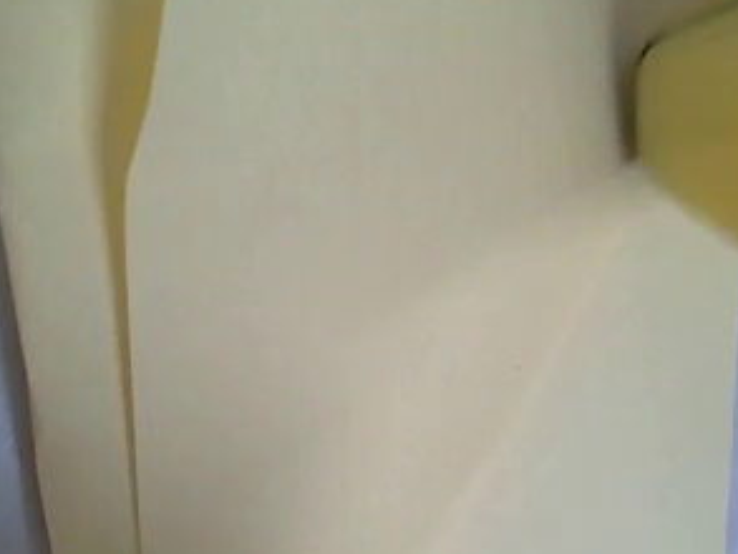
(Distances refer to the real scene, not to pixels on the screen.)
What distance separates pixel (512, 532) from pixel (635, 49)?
5.6 centimeters
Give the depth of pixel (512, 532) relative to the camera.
11.0 centimeters
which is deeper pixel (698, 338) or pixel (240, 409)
Pixel (698, 338)
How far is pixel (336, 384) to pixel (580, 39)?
4.6 centimeters
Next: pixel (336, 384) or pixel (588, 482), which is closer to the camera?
Pixel (336, 384)
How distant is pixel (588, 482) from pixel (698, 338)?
2.6 centimeters
